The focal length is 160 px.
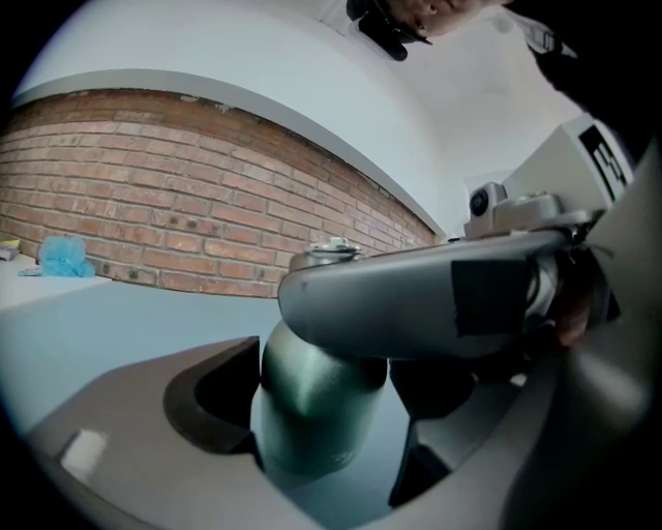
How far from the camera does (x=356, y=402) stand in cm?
8.1

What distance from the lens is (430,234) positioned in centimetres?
134.0

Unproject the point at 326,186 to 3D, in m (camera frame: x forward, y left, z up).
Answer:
(0.644, 0.012, 0.338)

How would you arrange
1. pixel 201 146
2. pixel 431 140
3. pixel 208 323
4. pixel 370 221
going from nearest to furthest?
pixel 208 323, pixel 201 146, pixel 370 221, pixel 431 140

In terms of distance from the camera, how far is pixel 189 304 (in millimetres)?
296

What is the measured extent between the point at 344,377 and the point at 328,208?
0.649m

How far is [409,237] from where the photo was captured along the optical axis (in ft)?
3.573

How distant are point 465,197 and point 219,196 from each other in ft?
6.455

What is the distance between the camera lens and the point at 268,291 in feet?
1.705

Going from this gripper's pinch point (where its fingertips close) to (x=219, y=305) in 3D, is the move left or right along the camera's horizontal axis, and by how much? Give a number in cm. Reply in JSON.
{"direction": "left", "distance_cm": 28.7}

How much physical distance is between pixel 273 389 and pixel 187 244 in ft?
1.600

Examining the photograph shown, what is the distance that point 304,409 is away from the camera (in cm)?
7.7

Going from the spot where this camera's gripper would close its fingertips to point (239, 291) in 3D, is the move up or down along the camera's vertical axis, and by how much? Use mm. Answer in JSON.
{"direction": "down", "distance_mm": 33}

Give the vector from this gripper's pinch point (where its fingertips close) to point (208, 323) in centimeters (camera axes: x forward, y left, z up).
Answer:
(13.8, 23.8, -5.9)

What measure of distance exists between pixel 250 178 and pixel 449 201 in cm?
180.6

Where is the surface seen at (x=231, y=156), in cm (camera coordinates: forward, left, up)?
(41.6, 32.7, 36.1)

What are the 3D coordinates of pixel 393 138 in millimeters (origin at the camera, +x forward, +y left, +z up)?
(736, -375, 737)

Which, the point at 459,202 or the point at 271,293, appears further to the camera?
the point at 459,202

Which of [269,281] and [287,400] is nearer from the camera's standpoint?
[287,400]

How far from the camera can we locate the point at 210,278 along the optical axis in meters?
0.410

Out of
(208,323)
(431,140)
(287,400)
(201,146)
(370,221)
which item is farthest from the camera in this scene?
(431,140)

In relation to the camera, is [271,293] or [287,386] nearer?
[287,386]

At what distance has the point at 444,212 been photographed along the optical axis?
1.239m

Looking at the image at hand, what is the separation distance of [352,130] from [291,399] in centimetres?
81.4

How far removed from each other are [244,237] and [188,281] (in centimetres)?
21.7

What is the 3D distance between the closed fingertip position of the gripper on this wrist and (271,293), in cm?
46.8

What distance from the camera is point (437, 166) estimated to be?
119.6 centimetres
